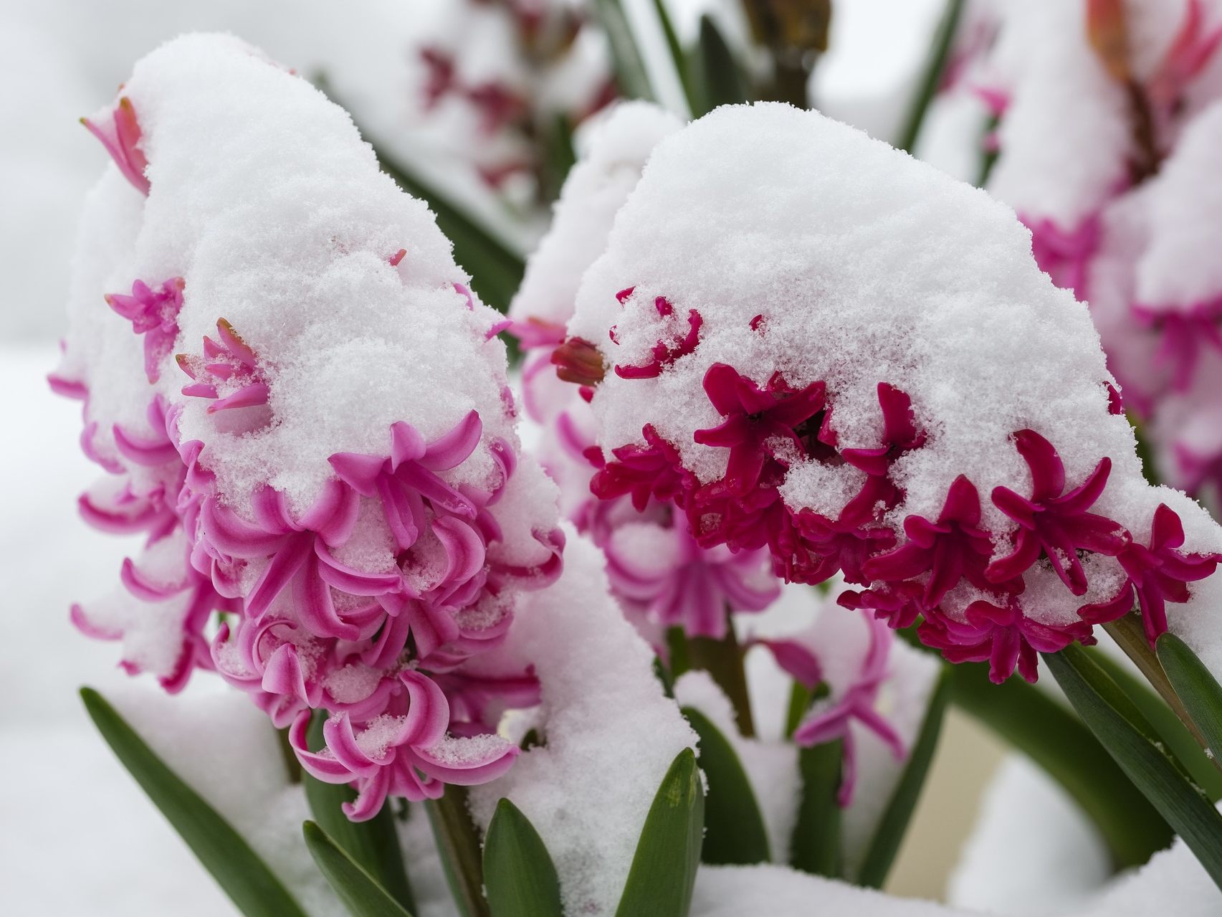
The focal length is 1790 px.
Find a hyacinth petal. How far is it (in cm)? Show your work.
Pixel: (469, 767)
Edges: (418, 767), (512, 761)
Size in pixels = √((512 - 418)² + (767 - 761)²) = 94 px
True size ≈ 1.4 cm
Depth = focal length × true size / size in pixels = 1790 × 1.4 / 94 = 26.7 cm
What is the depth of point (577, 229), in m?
0.32
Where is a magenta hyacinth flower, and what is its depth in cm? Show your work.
Pixel: (400, 750)
Edges: (297, 755), (514, 745)
Size in pixels = √((514 - 297)² + (755 - 745)²) = 217 px
True size ≈ 3.2 cm
Depth = focal length × true size / size in pixels = 1790 × 3.2 / 217 = 26.4 cm
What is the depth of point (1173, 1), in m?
0.41
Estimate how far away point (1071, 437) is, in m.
0.24
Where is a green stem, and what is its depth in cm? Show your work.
Pixel: (1150, 667)
Edges: (1118, 618), (1216, 763)
Size in pixels = √((1216 - 1118)² + (763 - 618)²) = 175 px
True size ≈ 2.6 cm
Depth = focal length × true size / size in pixels = 1790 × 2.6 / 175 = 26.6 cm
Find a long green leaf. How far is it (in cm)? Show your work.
Pixel: (906, 790)
Edges: (869, 885), (947, 667)
Size in pixels = √((947 - 869)² + (885 - 667)²) = 232 px
True size ≈ 4.8 cm
Depth = focal length × true size / size in pixels = 1790 × 4.8 / 232 = 37.0 cm
